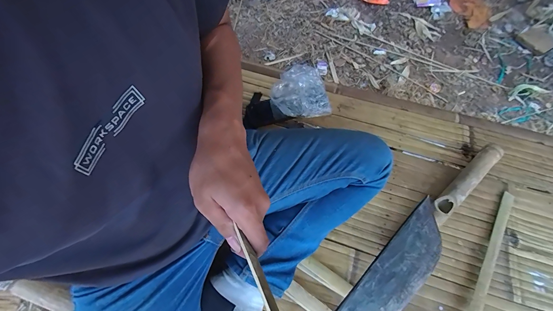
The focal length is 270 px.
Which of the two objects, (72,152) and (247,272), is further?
(247,272)

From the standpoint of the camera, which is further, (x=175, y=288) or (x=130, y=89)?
(x=175, y=288)

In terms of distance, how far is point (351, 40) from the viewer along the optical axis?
182.9 cm

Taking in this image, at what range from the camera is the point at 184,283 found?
444 millimetres

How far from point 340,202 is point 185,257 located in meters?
0.299

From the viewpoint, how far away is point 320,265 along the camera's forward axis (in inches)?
22.05

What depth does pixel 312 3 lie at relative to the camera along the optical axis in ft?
6.578

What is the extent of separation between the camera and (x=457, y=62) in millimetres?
1789

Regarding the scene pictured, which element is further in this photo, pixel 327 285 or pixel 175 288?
pixel 327 285

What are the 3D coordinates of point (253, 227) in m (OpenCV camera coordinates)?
(-0.022, 0.068, 0.254)

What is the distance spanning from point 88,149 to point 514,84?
2.231 metres

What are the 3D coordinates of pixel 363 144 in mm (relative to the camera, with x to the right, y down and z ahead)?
(180, -22, 548)

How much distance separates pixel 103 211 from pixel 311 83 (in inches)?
25.72

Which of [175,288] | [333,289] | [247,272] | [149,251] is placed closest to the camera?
[149,251]

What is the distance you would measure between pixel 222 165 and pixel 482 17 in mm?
2394

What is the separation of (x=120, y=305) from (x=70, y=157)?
318 millimetres

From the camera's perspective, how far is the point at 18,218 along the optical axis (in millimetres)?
180

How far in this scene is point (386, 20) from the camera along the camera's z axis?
1.917m

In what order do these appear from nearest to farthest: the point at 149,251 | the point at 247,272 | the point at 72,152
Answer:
1. the point at 72,152
2. the point at 149,251
3. the point at 247,272

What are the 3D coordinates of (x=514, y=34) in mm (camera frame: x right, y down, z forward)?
(1587, -809, 1769)

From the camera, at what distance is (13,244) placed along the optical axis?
0.188m

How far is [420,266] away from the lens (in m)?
0.215

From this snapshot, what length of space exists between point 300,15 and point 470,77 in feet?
3.999
